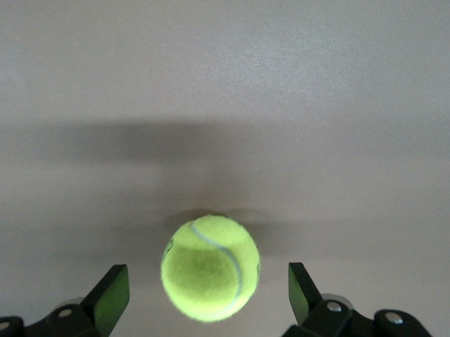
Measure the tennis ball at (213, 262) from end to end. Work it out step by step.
Physical span ~ 6.6 cm
Edge pixels: (180, 310), (241, 225)
Span in the image = sqrt((241 - 180)**2 + (310 - 225)**2) = 105 px
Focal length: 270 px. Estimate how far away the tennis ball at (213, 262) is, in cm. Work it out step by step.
Depth = focal length * physical span / span in the image = 270 * 6.6 / 105 = 17.0 cm
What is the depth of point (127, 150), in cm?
19.5
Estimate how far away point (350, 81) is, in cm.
18.7
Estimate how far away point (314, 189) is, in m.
0.205
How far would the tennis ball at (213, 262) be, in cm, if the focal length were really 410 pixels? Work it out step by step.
Depth = focal length * physical span / span in the image = 410 * 6.6 / 105 = 25.8 cm
